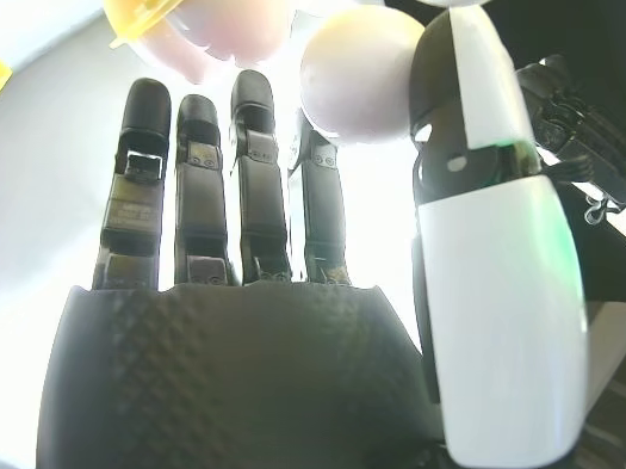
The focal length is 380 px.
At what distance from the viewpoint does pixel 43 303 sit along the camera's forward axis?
0.326m

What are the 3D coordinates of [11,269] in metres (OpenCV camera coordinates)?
(-0.244, 0.028, 0.310)

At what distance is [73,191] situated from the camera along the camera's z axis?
1.063 feet

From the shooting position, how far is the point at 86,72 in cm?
31.6

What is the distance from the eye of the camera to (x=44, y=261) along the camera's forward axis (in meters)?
0.321

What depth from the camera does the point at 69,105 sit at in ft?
1.032

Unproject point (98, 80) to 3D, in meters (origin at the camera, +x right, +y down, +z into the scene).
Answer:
(-0.174, -0.125, 0.320)

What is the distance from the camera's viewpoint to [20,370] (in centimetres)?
32.6

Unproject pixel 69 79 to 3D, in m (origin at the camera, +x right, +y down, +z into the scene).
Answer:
(-0.193, -0.123, 0.312)

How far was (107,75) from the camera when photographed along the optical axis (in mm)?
323

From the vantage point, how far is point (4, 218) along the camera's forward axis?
30.3 centimetres

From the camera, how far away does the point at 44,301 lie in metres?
0.326
